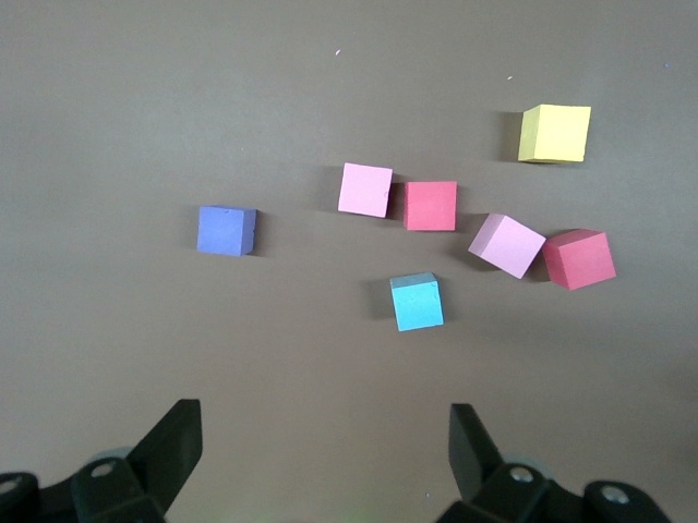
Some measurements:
Query: Alignment check: must the pinkish-red block at x=430, y=201 move left or right in the picture to be in line with the fixed gripper?
Result: left
Query: Should the gripper move right or left so that it ends up farther from the pale pink foam cube at x=364, y=190?
Result: left
